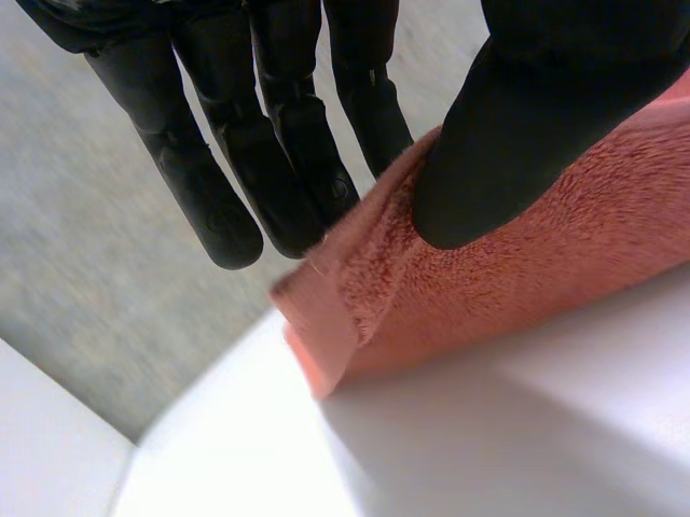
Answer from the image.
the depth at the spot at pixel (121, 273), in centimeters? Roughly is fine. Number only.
57

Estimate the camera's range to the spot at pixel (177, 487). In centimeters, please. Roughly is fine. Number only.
36

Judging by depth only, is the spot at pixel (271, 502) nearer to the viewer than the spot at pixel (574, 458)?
nope

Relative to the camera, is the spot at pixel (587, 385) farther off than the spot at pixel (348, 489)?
nope

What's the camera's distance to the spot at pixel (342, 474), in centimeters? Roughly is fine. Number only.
22

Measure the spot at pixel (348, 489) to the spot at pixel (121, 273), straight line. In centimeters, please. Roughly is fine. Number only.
48

